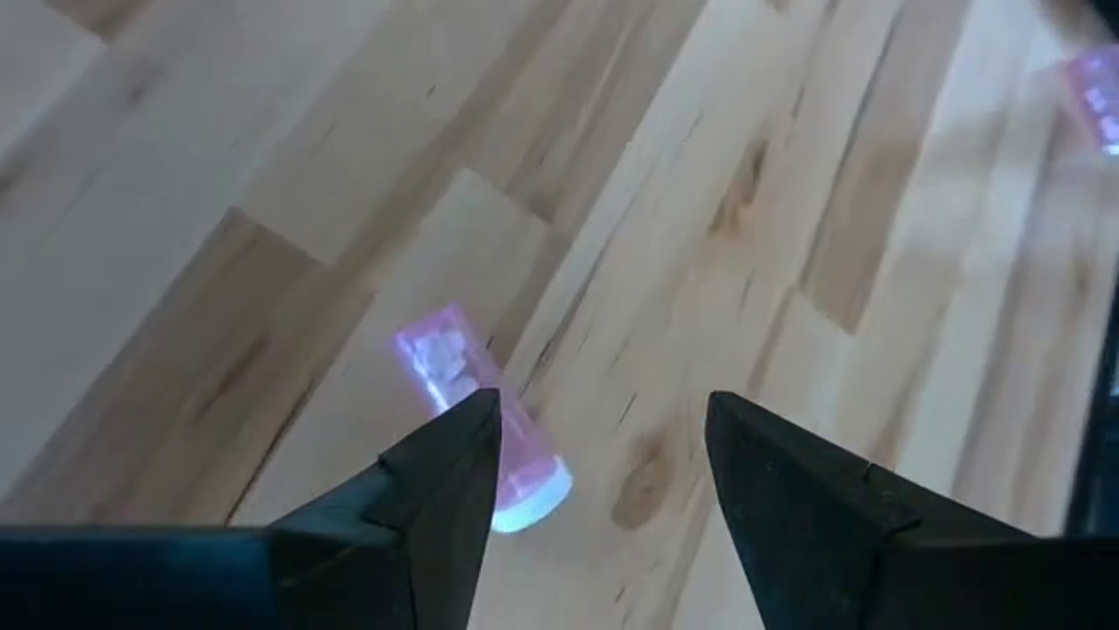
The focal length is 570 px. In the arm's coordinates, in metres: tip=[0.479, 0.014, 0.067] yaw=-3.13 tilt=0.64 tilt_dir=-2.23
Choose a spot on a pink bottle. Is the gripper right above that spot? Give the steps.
Pink bottle: at (523, 448)
Spot straight below the gripper: (494, 411)
Error right in the image ≈ 0.007 m
Error up in the image ≈ -0.010 m
Image right, in the arm's axes = (cos(yaw), sin(yaw)) = (cos(-3.13), sin(-3.13)) = (-1.000, -0.012)
Image up, in the arm's axes = (-sin(yaw), cos(yaw)) = (0.012, -1.000)
Move = error right × image right + error up × image up = 0.007 × (-1.000, -0.012) + (-0.010) × (0.012, -1.000) = (-0.007, 0.010) m
Target = tip + move = (0.479, 0.014) + (-0.007, 0.010) = (0.472, 0.024) m
Distance to move = √((-0.007)² + 0.010²) = 0.012 m
Lined up (within 0.02 m)? 0.012 < 0.02, so yes
